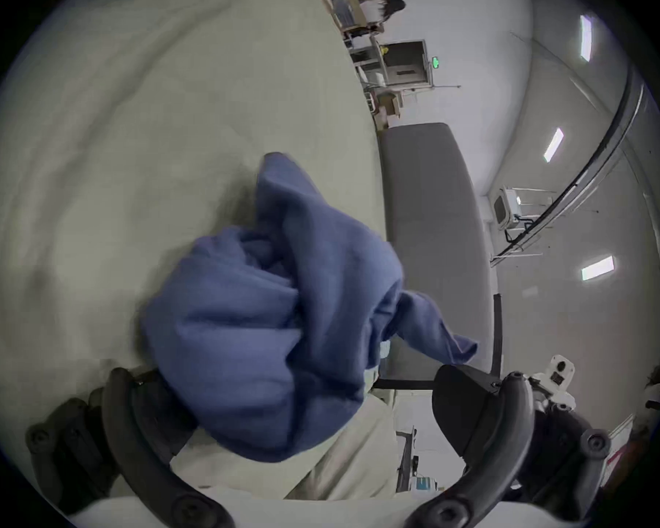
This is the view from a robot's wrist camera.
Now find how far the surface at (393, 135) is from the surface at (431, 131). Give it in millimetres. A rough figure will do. 255
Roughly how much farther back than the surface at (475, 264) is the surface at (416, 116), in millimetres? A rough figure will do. 4629
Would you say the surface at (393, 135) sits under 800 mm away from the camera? no
